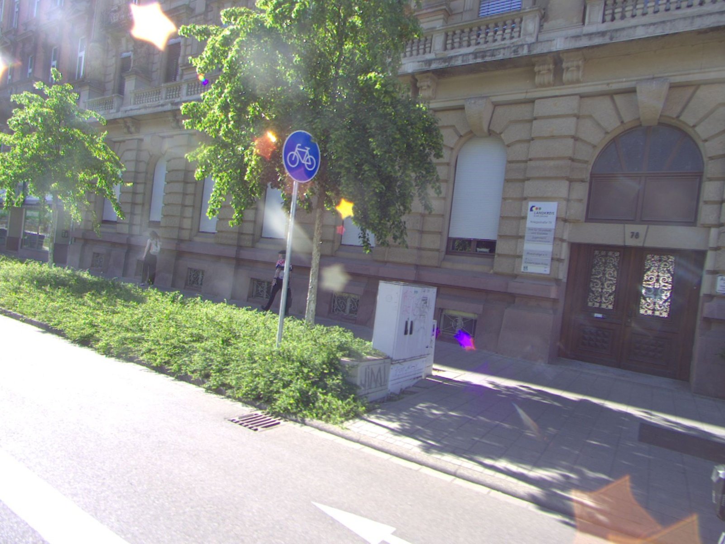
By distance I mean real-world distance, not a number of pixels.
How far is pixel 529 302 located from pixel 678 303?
2.78 m

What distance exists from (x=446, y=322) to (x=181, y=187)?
11.4 m

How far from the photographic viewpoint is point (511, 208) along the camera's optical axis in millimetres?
9961

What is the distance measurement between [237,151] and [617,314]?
26.2 ft

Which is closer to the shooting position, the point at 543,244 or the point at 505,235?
the point at 543,244

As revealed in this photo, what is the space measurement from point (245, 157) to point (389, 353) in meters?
3.33

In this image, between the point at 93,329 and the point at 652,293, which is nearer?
the point at 93,329

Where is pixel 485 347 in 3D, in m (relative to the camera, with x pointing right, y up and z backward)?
(2.79, -1.66, -9.96)

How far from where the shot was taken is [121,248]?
19221 millimetres

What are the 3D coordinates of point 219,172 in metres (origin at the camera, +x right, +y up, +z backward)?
(-2.32, 1.57, -7.48)

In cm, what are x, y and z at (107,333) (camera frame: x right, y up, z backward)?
(-403, -94, -727)

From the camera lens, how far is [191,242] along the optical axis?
1679cm

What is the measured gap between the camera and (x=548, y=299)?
9.27m

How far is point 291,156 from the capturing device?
215 inches

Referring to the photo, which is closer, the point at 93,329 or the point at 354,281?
the point at 93,329

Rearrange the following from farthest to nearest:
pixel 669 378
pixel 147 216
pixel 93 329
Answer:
1. pixel 147 216
2. pixel 669 378
3. pixel 93 329

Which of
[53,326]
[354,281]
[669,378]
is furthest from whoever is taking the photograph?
[354,281]

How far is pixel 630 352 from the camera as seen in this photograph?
8.90m

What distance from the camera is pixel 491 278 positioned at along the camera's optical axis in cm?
1015

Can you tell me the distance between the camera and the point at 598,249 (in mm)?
9356

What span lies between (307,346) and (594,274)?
6647 mm

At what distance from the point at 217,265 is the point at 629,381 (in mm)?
12693

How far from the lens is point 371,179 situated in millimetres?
5672
